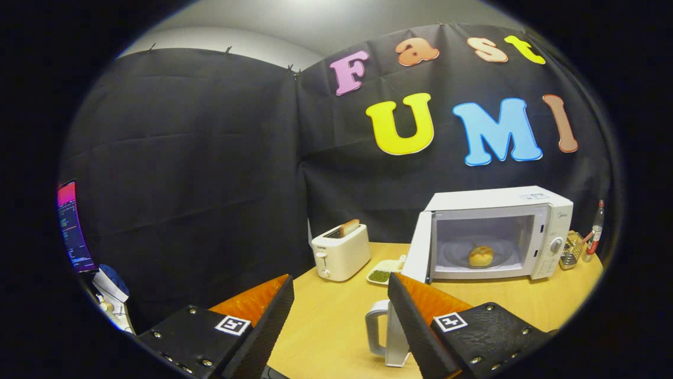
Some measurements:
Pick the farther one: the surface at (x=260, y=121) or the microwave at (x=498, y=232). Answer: the surface at (x=260, y=121)
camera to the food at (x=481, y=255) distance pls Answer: I'd say 15.4 inches.
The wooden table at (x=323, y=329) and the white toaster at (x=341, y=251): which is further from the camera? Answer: The more distant is the white toaster.
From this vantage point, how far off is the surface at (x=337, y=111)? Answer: Depth: 37.6 inches.
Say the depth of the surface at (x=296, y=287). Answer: Looks like 21.2 inches.
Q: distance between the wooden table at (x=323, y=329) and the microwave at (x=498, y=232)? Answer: Roughly 24.8 inches.
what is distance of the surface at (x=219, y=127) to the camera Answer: Its depth is about 27.5 inches.
